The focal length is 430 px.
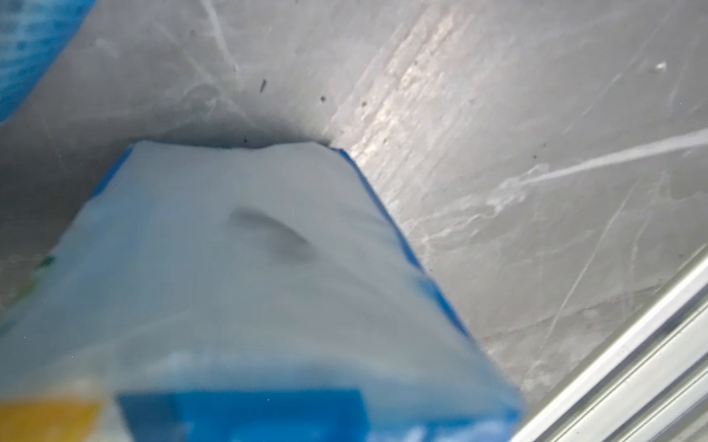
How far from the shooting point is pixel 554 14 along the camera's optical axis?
0.136 metres

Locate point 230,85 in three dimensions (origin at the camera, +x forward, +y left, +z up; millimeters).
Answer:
(113, 33, 34)

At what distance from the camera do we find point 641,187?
0.552ft

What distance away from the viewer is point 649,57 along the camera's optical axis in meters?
0.150

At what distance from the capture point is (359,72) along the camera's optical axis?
0.407ft

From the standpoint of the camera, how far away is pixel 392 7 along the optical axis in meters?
0.121

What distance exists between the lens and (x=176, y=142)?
11.4 centimetres

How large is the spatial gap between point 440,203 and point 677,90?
7.2 centimetres

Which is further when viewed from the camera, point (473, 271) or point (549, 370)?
point (549, 370)

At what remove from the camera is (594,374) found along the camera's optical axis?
0.656 ft

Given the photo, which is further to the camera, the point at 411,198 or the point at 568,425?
the point at 568,425

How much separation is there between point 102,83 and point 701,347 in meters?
0.238

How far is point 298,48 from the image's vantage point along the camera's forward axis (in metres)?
0.116

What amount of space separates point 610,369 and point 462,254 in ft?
0.293

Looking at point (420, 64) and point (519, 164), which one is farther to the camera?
point (519, 164)

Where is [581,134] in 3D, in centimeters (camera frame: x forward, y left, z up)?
(15.3, -6.4, 2.3)

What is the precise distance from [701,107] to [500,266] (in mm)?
69

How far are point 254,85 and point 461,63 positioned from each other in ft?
0.187

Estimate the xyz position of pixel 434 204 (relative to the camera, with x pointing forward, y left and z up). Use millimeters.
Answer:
(147, -23, 4)

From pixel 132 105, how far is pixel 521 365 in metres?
0.165

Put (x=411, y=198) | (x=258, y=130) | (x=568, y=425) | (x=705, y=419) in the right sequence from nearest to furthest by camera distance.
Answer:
(x=258, y=130), (x=411, y=198), (x=568, y=425), (x=705, y=419)

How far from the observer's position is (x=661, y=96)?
15.7 centimetres

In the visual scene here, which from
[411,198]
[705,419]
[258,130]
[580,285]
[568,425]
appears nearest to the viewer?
[258,130]
